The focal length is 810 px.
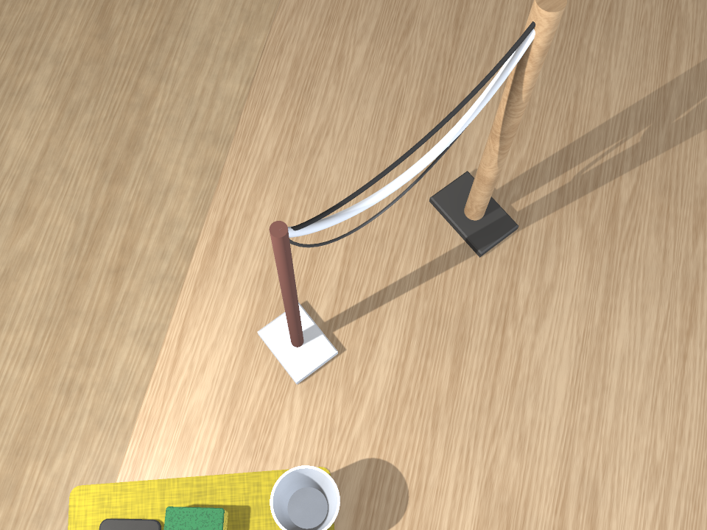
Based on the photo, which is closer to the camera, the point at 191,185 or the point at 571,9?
the point at 571,9

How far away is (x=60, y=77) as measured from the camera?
210.2 cm

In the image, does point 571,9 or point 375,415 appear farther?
point 571,9

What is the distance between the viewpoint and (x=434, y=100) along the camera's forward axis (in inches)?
45.80

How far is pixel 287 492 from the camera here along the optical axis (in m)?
0.932

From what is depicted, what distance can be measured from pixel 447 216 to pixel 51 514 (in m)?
1.145

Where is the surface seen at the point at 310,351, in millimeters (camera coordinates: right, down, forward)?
(-54, 107, 1008)

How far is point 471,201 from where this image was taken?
1.037 meters

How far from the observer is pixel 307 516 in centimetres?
94.5

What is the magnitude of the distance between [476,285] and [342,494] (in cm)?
31.6

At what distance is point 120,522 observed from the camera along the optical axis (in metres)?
0.935

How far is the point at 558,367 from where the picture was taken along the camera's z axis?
102.1 cm

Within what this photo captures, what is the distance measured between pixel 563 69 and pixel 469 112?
47.1 cm

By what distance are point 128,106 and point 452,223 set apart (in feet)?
4.163

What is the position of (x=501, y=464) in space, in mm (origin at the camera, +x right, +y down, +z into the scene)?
(178, 240, 976)

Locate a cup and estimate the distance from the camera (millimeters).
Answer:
[305,499], 952 millimeters

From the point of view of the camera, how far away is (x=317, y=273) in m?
1.063

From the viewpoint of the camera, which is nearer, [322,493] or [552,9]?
[552,9]
